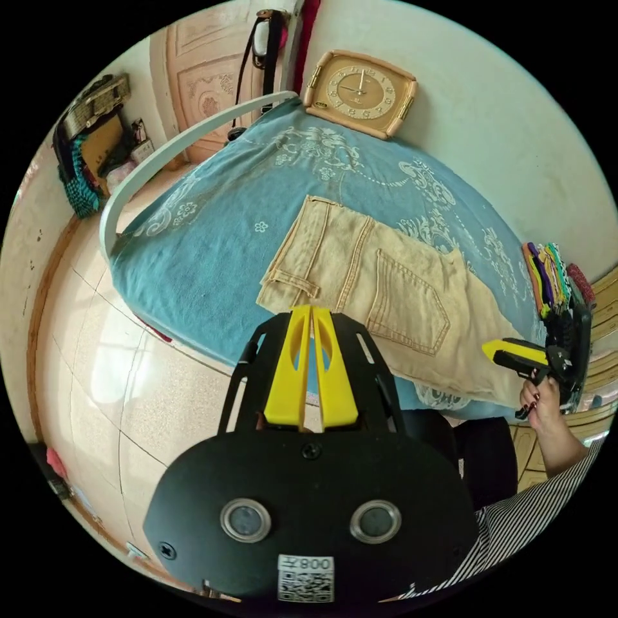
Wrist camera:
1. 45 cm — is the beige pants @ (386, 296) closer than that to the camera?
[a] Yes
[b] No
[a]
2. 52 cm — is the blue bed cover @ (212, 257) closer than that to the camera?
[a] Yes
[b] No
[a]
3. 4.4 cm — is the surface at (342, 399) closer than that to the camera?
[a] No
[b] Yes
[a]
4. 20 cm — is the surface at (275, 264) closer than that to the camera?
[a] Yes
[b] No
[b]
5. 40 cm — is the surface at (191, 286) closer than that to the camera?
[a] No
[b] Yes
[b]
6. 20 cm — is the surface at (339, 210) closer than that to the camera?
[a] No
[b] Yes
[a]
